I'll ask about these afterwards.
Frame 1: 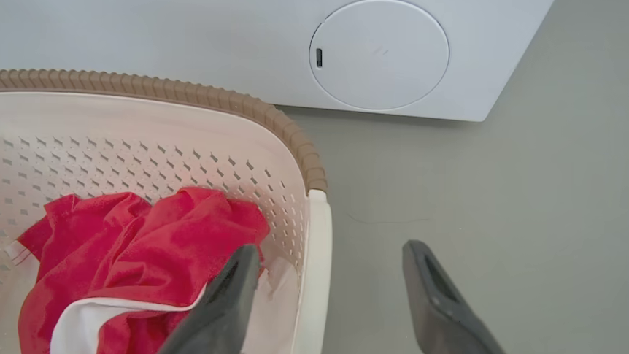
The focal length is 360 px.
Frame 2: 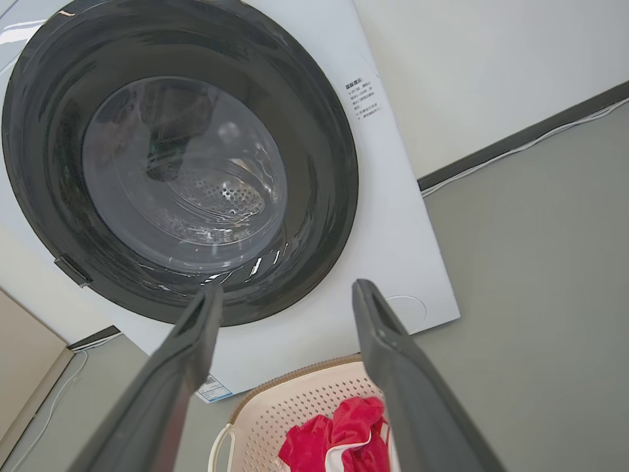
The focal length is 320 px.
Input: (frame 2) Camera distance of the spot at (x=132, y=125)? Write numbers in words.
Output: Eighteen inches.
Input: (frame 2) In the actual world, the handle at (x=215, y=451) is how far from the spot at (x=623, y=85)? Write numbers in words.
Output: Fifty-seven inches.
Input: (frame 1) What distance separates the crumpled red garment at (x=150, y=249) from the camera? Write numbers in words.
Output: Eight inches.
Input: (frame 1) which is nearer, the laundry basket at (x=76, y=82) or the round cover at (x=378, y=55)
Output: The laundry basket.
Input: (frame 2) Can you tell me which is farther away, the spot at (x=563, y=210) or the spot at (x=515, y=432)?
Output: The spot at (x=563, y=210).
